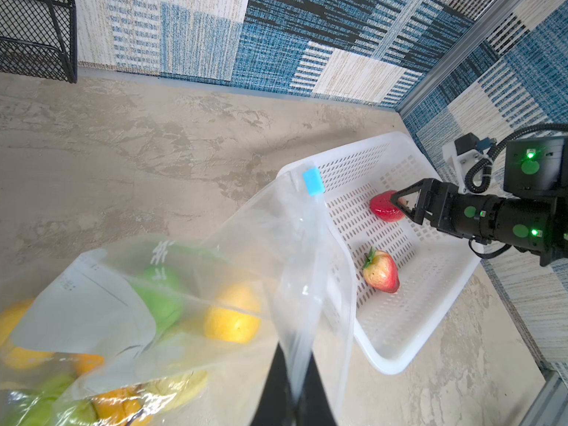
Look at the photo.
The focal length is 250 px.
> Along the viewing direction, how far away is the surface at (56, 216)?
30.1 centimetres
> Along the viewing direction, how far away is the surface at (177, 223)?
35.0 centimetres
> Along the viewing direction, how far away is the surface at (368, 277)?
41.0 centimetres
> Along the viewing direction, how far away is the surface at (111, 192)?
33.4 centimetres
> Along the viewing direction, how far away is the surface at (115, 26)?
37.9 centimetres
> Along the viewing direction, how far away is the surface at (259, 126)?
48.5 centimetres
